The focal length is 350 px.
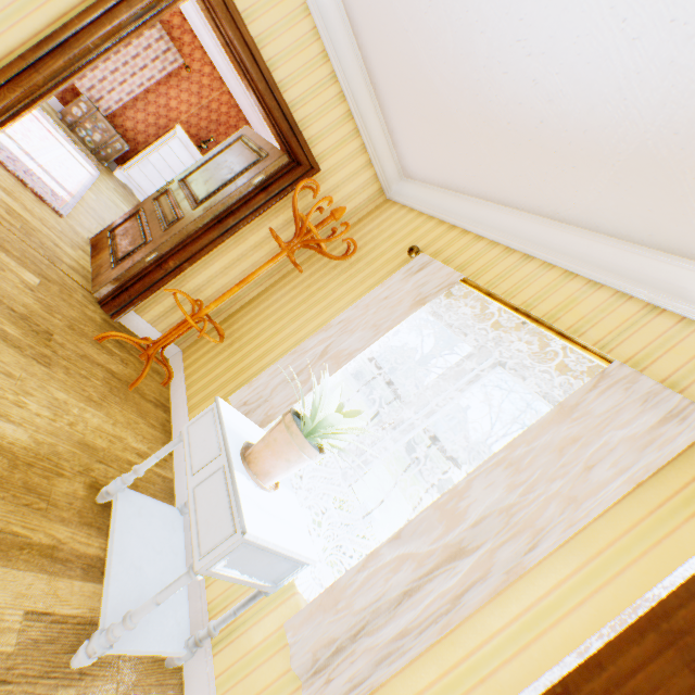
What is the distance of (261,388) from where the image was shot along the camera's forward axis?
2590 millimetres

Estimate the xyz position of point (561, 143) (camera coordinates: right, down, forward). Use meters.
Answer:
(1.18, -1.12, 1.92)

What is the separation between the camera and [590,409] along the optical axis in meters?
1.49

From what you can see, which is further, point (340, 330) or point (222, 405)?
point (340, 330)

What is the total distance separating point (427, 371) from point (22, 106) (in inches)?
2977

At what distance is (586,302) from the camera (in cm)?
196

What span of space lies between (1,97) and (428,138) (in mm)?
3043

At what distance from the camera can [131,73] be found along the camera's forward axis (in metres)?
6.51

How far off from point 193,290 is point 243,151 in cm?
158

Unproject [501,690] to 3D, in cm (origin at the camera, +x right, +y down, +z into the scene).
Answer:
(53, 117, 119)

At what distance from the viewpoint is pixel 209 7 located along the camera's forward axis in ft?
8.30

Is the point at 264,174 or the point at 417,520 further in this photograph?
the point at 264,174

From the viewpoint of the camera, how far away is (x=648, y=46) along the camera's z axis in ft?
4.41

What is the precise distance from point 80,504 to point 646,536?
2.52 metres

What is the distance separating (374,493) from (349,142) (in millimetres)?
34023

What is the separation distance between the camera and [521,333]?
2.02m

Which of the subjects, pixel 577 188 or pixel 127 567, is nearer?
pixel 127 567

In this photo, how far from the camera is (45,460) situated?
1.77 m

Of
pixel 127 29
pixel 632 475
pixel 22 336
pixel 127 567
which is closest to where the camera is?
pixel 632 475

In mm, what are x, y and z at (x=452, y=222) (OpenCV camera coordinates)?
(897, -1074, 2975)

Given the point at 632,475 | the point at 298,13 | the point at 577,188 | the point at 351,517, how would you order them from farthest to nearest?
the point at 351,517
the point at 298,13
the point at 577,188
the point at 632,475

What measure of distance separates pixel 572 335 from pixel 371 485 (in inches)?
1417

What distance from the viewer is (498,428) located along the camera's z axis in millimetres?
67375
